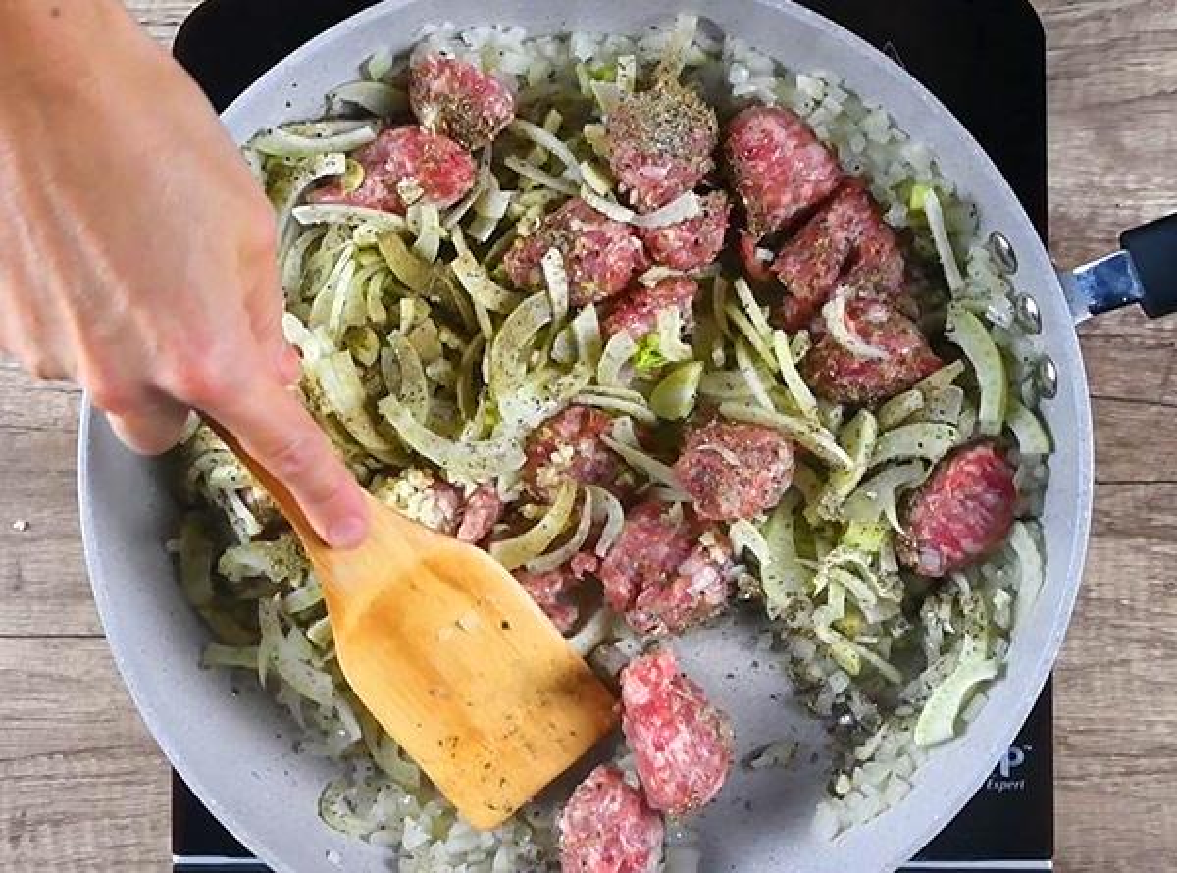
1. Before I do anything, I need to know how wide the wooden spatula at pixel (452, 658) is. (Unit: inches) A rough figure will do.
2 inches
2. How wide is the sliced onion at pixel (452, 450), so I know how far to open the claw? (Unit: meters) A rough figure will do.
0.01 meters
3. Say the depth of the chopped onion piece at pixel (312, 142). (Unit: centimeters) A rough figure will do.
71 centimeters
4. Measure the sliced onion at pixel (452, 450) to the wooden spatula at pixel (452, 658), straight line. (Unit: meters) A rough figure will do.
0.06 meters
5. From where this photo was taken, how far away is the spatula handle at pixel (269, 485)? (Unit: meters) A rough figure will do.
0.64 meters
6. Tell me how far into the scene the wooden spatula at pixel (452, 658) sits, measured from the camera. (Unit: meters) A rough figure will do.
0.71 meters
